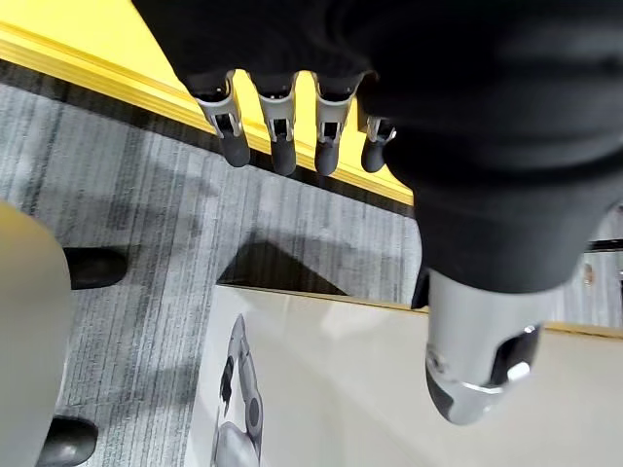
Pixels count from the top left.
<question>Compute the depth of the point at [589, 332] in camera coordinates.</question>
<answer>about 102 mm</answer>
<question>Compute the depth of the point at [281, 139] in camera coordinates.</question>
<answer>about 161 mm</answer>
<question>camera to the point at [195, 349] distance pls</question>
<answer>about 526 mm</answer>
